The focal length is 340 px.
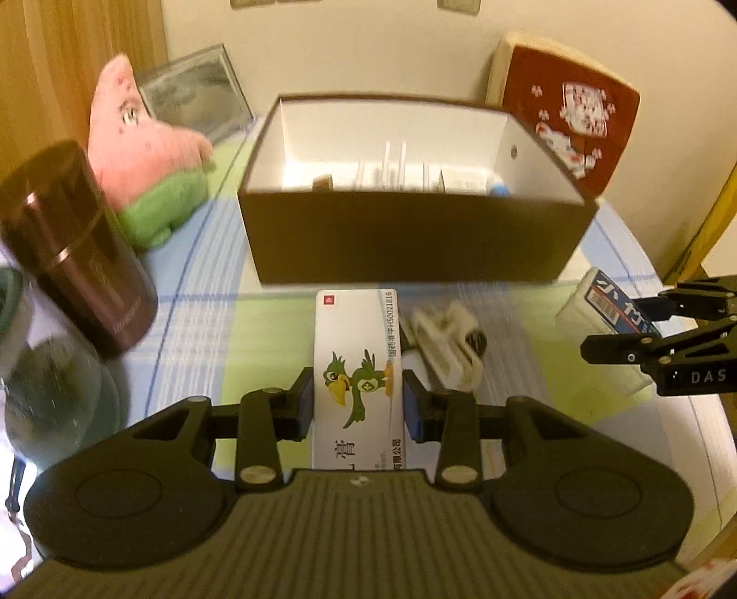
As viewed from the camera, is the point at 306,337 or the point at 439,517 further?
the point at 306,337

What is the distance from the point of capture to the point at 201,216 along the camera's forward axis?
1.359 ft

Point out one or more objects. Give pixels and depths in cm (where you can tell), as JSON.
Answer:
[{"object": "white clip", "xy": [445, 341], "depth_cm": 25.4}, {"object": "glass jar", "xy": [46, 390]}, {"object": "brown storage box", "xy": [414, 239], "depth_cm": 30.2}, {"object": "brown canister", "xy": [79, 249], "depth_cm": 19.8}, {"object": "green parrot", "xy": [357, 367], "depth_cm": 14.0}, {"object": "black cable", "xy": [477, 341]}]

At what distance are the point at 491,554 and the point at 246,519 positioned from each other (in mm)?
41

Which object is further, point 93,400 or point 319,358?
point 93,400

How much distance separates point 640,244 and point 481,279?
120.9cm

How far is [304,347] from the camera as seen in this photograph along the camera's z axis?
0.30 m

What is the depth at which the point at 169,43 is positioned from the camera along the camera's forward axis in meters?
0.45

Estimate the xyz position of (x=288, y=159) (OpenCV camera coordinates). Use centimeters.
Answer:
(-10.6, -20.2, 48.4)

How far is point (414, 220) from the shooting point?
0.28 meters

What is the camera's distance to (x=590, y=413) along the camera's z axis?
0.26m

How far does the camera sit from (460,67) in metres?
0.56

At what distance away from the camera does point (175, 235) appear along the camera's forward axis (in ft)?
1.28

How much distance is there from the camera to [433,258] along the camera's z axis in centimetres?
32.2

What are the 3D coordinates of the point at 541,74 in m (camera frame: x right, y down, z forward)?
(0.269, -0.321, 0.377)

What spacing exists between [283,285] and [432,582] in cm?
32.8

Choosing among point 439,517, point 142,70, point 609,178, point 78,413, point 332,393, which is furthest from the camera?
point 609,178

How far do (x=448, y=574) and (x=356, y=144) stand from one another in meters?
0.51
